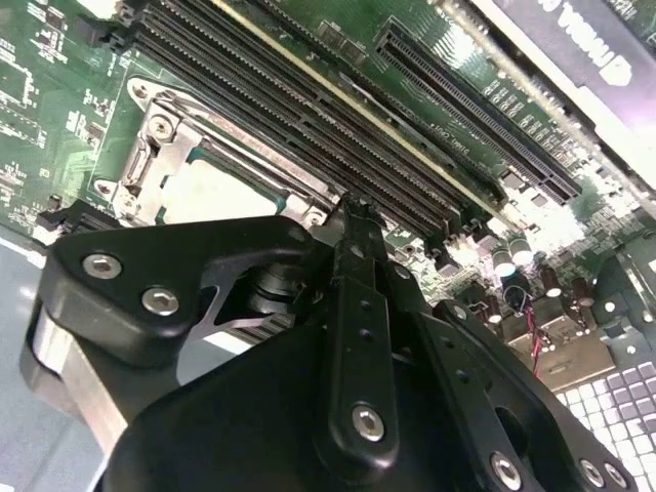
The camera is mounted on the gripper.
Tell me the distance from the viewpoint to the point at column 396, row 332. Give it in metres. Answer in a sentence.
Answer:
The point at column 396, row 332 has a depth from the camera of 0.104 m.
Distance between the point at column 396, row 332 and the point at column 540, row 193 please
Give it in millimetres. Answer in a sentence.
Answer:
The point at column 540, row 193 lies at a distance from the point at column 396, row 332 of about 92 mm.
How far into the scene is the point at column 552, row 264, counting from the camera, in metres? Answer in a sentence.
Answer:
Relative to the camera, the point at column 552, row 264 sits at a depth of 0.178 m.
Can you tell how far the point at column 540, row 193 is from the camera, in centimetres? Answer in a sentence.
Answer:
The point at column 540, row 193 lies at roughly 15.5 cm from the camera.
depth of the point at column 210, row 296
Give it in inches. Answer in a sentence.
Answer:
The point at column 210, row 296 sits 3.7 in from the camera.
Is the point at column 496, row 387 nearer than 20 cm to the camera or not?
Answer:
Yes.
